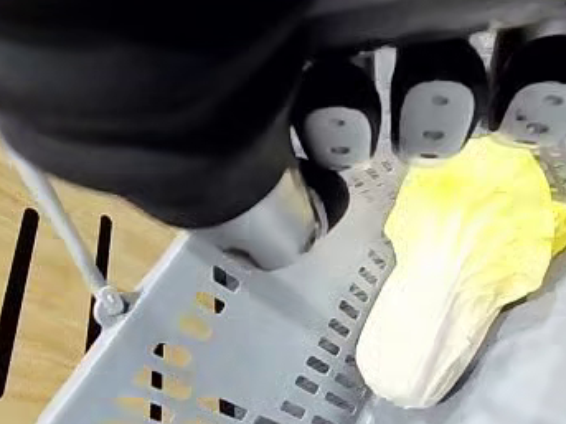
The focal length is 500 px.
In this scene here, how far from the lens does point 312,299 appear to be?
264 millimetres

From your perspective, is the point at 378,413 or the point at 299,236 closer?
the point at 299,236

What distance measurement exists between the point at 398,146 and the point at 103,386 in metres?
0.144

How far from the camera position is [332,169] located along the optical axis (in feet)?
0.368

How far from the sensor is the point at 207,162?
7.3cm

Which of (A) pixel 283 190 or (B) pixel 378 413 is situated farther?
(B) pixel 378 413

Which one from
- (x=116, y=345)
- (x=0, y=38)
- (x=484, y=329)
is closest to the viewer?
(x=0, y=38)

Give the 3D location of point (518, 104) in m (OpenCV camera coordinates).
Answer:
(0.049, -0.022, 0.097)

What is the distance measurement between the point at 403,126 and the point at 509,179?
0.209 meters

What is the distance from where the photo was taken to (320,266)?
0.863 ft

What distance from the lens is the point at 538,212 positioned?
0.916ft

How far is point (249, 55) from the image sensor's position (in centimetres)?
6.1

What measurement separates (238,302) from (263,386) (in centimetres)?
5.4

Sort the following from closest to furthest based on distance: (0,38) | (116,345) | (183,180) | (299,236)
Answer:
1. (0,38)
2. (183,180)
3. (299,236)
4. (116,345)

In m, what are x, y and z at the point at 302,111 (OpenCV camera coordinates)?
(0.004, -0.019, 0.091)

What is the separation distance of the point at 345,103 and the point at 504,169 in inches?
8.91

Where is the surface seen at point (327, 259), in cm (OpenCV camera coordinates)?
(2.4, 2.5, 26.5)

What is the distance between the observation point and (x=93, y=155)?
0.070 metres

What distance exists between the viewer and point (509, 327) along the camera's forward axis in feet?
0.931

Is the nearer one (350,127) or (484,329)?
(350,127)

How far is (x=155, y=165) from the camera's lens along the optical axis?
0.236 ft

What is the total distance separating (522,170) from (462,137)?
8.02 inches

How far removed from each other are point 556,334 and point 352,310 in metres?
0.116
